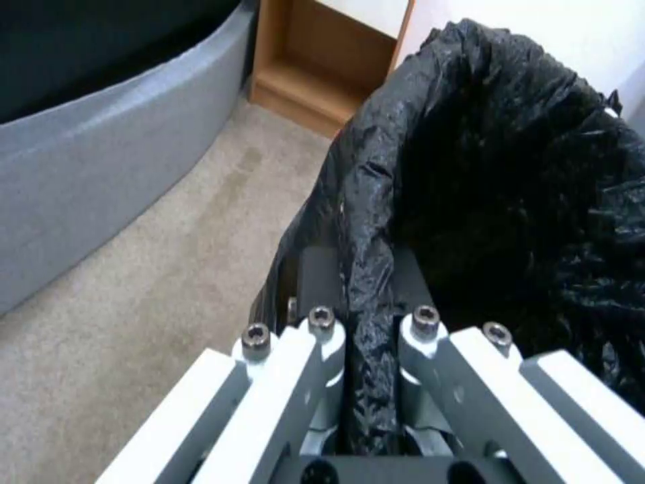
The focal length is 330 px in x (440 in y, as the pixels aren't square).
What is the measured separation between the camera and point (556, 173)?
191mm

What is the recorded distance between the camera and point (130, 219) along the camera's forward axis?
609mm

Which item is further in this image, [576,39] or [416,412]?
[576,39]

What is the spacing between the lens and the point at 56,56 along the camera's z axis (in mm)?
429

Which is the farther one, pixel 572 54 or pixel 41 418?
pixel 572 54

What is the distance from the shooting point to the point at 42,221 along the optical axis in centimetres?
44.9

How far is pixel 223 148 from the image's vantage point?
2.768 ft

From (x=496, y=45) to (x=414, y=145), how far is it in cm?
6.0

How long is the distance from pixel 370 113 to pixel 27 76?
48.2cm

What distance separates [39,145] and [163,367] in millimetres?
269

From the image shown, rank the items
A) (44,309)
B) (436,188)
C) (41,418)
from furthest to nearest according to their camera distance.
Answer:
(44,309), (41,418), (436,188)

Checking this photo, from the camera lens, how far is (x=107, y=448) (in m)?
0.398

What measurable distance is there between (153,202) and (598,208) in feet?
2.247

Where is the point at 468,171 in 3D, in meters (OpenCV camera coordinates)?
(0.085, -0.029, 0.190)

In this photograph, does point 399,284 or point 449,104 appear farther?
point 449,104

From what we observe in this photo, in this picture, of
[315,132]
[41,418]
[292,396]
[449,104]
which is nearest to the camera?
[292,396]

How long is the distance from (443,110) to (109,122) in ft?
1.705

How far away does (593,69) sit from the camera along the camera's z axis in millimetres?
1076

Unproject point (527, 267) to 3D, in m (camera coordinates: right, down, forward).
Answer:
(0.136, 0.014, 0.217)

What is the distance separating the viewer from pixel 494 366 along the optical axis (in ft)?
0.226

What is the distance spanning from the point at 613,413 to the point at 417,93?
102 millimetres

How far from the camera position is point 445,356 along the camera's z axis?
78 millimetres

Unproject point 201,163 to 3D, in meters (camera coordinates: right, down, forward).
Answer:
(-0.285, -0.137, 0.785)
